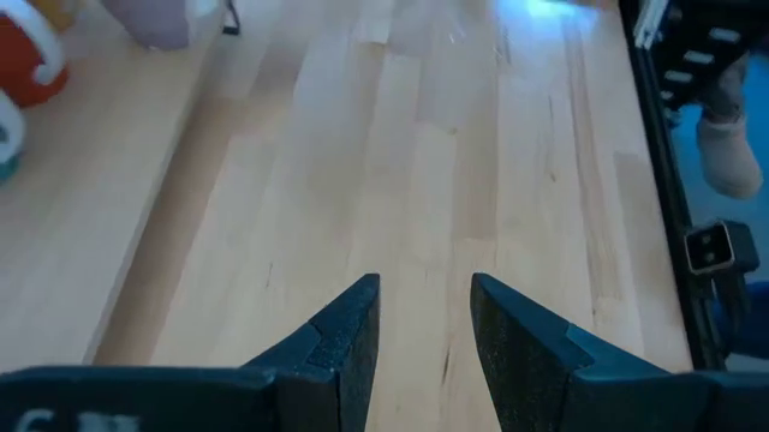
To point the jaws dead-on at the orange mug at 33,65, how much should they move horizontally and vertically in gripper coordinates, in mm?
Move the gripper 308 millimeters to the left and 67 millimeters up.
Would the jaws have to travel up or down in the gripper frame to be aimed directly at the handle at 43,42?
For pointing at the handle at 43,42, the required vertical shift in the gripper frame is up.
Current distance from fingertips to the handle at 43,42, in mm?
I'd put it at 394 millimeters.
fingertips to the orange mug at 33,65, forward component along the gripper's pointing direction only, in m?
That'd be 0.250 meters.
